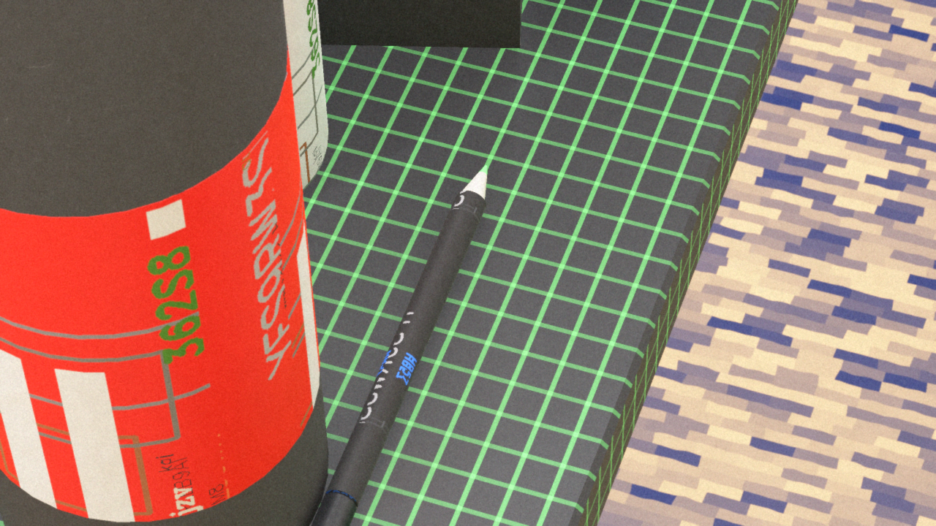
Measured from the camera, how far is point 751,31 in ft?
2.650

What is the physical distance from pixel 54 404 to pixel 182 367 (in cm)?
3.3

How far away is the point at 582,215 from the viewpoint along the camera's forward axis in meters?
0.763

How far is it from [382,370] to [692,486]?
1.135 metres

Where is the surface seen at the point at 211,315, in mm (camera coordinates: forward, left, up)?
(602, 57, -12)

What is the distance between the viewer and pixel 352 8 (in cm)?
79.5

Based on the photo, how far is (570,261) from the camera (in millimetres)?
753

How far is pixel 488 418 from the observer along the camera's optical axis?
719 millimetres

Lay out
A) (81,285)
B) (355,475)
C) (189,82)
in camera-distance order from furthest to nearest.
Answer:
(355,475) → (81,285) → (189,82)

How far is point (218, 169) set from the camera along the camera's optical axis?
57.0cm

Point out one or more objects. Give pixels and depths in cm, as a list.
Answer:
- pen (403, 357): 72.1 cm

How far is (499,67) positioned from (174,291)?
233 mm

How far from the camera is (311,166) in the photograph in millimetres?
764

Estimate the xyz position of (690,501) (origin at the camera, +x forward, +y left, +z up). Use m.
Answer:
(1.827, -0.151, -0.162)

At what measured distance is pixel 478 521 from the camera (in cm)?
69.9

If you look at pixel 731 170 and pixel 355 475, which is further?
pixel 731 170

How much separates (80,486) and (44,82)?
0.144 meters

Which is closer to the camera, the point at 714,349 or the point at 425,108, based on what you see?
the point at 425,108
